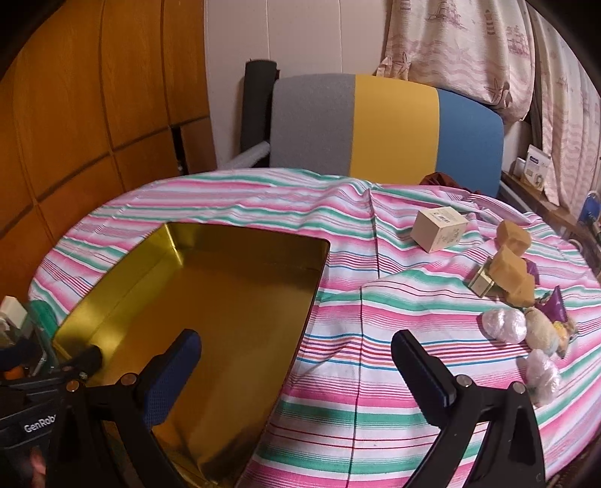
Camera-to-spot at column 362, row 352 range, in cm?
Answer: 19.8
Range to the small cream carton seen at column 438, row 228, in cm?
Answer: 28.6
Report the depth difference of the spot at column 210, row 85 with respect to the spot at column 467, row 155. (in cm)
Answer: 31.8
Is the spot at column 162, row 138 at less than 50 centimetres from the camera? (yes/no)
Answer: no
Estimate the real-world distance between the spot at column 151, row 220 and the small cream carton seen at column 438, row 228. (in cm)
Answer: 56.6
